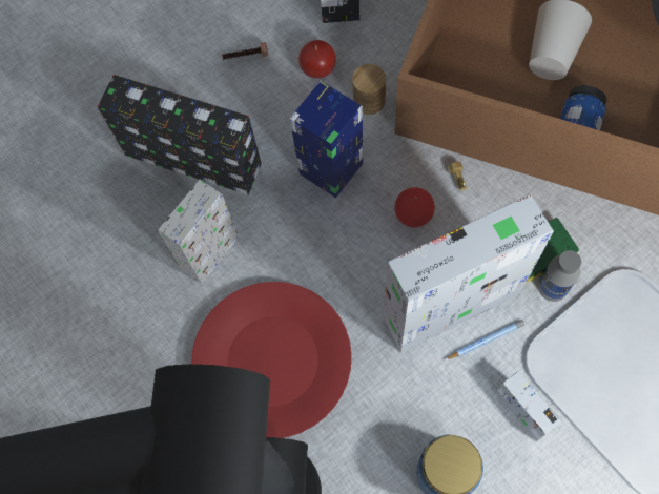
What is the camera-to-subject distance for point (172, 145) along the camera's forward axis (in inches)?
51.28

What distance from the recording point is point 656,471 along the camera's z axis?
47.74 inches

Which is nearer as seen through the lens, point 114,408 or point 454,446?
point 454,446

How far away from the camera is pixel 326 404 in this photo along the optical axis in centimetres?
124.9

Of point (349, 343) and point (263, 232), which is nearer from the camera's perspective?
point (349, 343)

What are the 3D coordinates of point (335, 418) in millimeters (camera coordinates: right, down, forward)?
(9, 244, 1259)

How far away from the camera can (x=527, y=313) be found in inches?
51.18

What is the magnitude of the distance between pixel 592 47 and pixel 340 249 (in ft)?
1.76

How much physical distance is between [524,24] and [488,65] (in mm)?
100

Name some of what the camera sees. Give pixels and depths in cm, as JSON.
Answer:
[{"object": "cylinder", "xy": [369, 88], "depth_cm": 136.3}, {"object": "jar", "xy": [449, 469], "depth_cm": 112.6}, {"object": "box", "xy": [182, 134], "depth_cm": 124.9}]

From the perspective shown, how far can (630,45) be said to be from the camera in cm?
144.4

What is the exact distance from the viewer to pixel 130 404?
127.9cm

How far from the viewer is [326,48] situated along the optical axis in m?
1.41

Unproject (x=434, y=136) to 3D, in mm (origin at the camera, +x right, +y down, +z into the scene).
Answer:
(162, -171, 1369)

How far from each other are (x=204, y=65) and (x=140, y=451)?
88.6 cm

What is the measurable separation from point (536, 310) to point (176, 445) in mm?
738

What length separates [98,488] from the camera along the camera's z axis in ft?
2.37

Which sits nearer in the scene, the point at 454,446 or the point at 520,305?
the point at 454,446
